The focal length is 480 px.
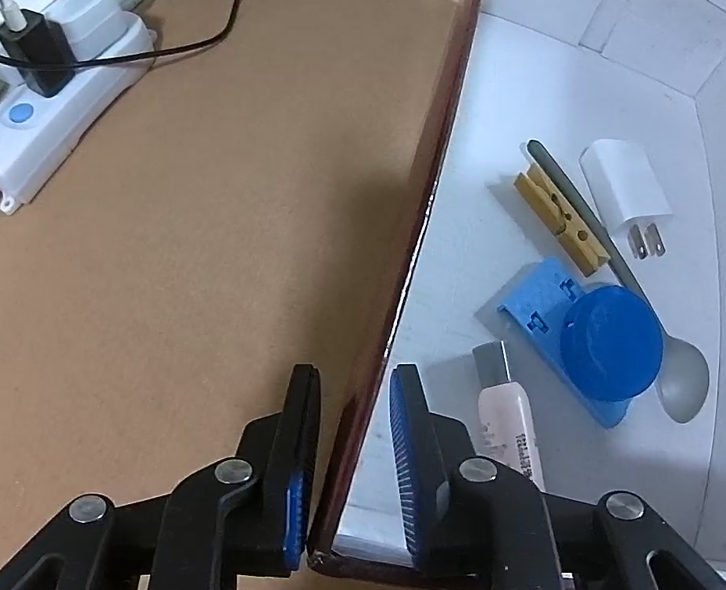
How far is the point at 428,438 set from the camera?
3.58 inches

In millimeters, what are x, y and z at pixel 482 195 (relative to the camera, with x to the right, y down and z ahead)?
(57, -47, 221)

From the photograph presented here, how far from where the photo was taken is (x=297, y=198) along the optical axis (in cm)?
21.5

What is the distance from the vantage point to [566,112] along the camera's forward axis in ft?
0.809

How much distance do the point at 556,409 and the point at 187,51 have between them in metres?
0.265

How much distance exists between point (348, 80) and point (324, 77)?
0.043ft

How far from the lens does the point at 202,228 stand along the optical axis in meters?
0.206

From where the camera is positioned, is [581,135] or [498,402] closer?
[498,402]

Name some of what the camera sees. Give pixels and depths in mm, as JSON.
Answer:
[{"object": "wooden clothespin", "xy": [560, 220], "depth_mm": 209}, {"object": "blue clip", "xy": [537, 302], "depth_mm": 197}, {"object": "blue cap", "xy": [609, 342], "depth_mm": 177}, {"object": "pink tube", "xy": [508, 427], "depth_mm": 171}, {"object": "white charger", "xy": [627, 194], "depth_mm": 206}, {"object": "spoon", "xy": [679, 380], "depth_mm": 195}]

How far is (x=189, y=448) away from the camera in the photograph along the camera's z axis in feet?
0.574

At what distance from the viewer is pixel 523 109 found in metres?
0.243

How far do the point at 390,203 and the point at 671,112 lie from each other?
218 millimetres

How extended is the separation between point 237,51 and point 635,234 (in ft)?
0.782

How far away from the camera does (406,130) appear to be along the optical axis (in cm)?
23.3

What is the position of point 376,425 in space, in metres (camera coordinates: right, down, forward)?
(0.005, 0.051, 0.183)

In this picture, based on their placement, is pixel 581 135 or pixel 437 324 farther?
pixel 581 135

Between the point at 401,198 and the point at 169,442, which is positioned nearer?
the point at 169,442

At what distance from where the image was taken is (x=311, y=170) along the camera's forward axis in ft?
0.723
